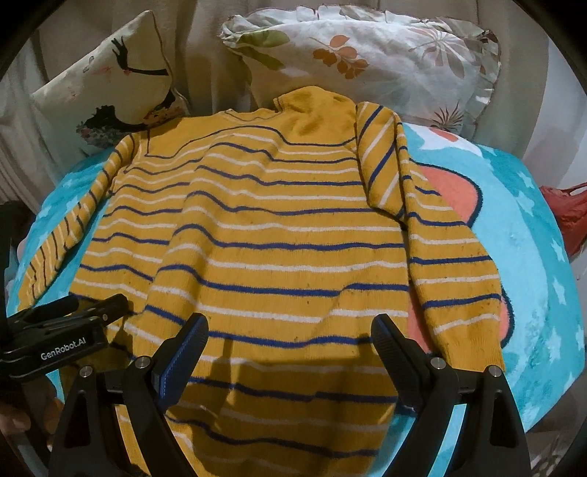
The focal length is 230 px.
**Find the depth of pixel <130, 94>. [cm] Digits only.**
25.0

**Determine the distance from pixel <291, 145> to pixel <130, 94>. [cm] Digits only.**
32.4

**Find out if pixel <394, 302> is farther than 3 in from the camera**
yes

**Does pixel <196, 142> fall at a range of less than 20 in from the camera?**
yes

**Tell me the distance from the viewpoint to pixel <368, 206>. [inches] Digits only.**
8.1

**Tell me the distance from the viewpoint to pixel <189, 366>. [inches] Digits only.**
3.2

